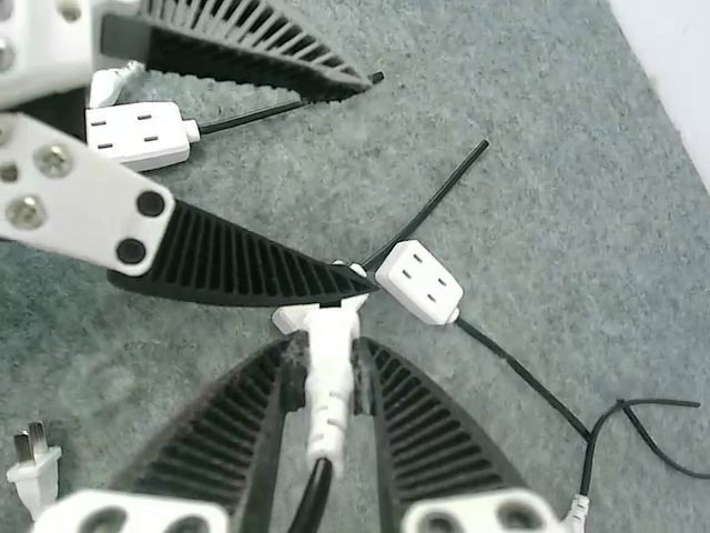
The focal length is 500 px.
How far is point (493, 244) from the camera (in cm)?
33.5
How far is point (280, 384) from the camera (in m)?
0.110
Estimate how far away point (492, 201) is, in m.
0.342
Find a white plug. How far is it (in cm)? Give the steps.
Pixel: (411, 274)
Edges: (390, 253), (455, 319)
Apparent size = √((455 − 390)² + (319 − 253)²) = 93 px
True size ≈ 5.7 cm
Distance = focal length × true size / apparent size = 500 × 5.7 / 93 = 30.6 cm
